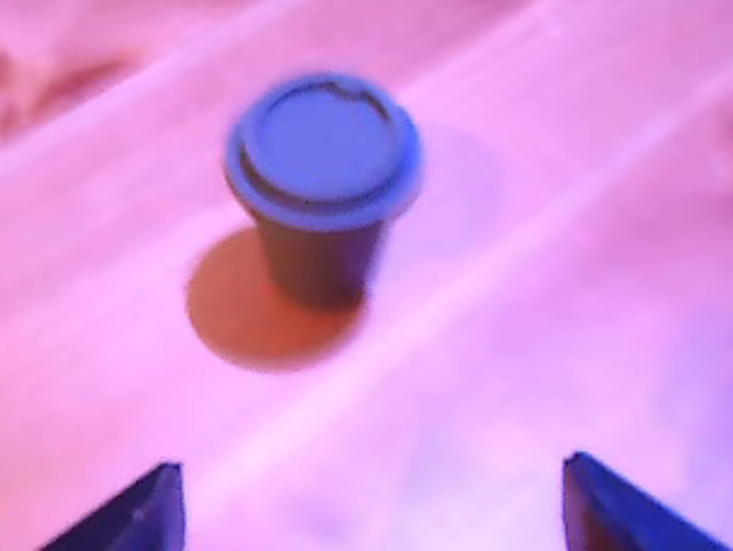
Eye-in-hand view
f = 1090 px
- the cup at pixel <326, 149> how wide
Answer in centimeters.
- Around 3 cm.
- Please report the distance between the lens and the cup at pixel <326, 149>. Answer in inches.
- Around 8 in.
